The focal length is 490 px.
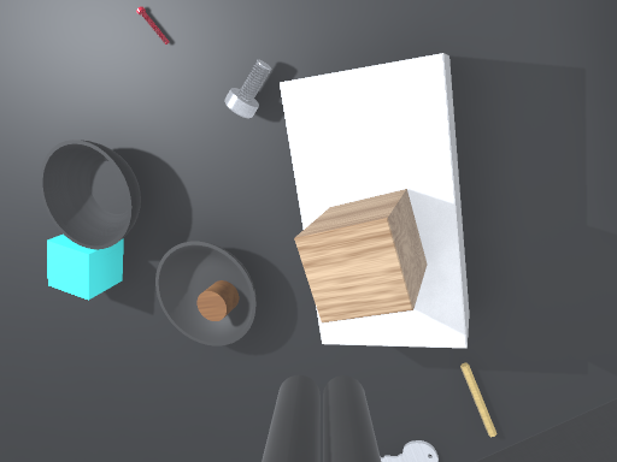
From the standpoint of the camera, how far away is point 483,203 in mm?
325

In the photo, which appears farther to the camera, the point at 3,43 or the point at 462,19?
the point at 3,43

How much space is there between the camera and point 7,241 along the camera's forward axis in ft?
1.587

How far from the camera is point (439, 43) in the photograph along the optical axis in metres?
0.306

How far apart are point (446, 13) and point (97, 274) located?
33.3 cm

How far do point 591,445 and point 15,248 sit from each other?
1.312 metres

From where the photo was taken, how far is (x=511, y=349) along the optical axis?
348 millimetres

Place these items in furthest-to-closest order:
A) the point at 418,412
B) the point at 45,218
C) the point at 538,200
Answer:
the point at 45,218 > the point at 418,412 > the point at 538,200

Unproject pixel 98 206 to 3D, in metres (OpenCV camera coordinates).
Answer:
(-0.184, -0.022, 0.427)

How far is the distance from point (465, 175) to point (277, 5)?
17.1 cm

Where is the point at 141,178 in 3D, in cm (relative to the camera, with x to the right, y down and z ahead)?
(-14.0, -4.4, 40.9)

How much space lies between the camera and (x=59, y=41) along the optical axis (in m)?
0.396

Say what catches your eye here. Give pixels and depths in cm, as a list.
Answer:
- bolt (247, 95): 34.0 cm
- box (380, 155): 28.8 cm
- block (364, 258): 23.9 cm
- bowl (197, 276): 41.5 cm
- key (415, 452): 39.7 cm
- cylinder (218, 301): 38.8 cm

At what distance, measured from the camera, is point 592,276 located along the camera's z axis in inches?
12.45

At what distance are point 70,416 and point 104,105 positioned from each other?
1.135ft

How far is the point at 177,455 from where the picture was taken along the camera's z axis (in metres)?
0.495

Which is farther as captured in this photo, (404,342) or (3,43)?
(3,43)

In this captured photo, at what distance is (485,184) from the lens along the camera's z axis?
32.1 centimetres
